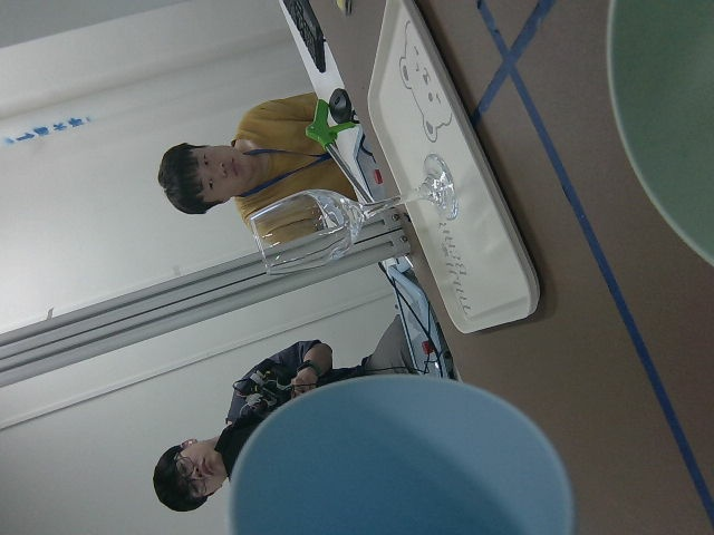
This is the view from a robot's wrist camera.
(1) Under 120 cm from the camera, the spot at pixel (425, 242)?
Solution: Yes
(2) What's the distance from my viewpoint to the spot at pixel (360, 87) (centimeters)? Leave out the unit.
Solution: 70.3
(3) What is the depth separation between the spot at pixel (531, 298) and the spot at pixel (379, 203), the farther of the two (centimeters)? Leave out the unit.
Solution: 11.7
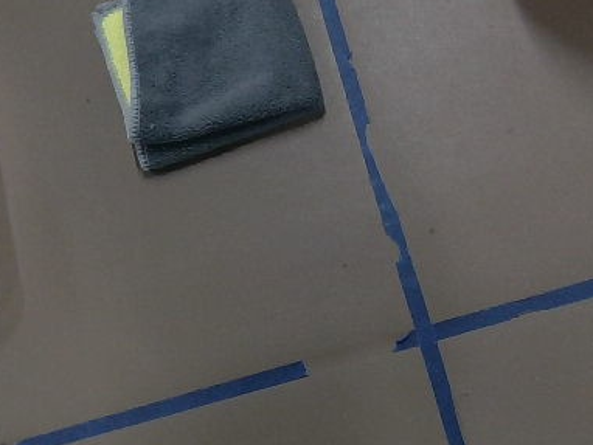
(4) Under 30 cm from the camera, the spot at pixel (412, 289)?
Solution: No
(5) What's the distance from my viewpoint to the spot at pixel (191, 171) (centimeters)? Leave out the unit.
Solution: 45.4
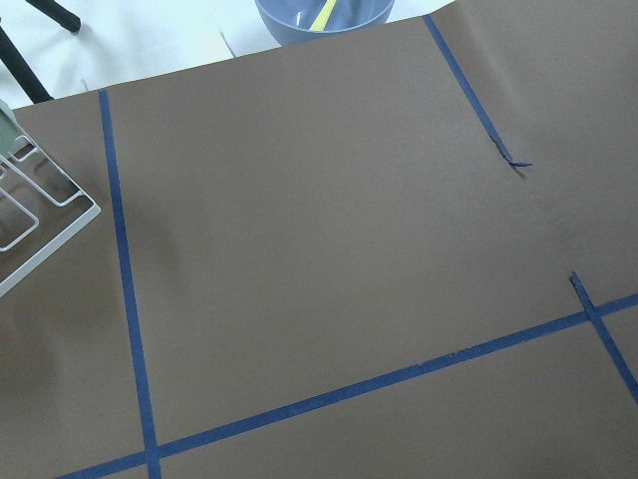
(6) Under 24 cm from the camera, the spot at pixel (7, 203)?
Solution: No
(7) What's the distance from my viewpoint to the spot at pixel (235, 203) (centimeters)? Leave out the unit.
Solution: 47.2
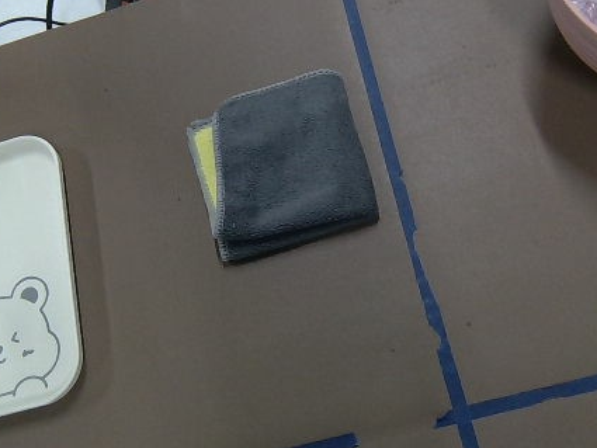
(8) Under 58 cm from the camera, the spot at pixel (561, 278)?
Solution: Yes
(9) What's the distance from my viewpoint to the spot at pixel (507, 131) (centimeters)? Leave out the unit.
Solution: 47.7
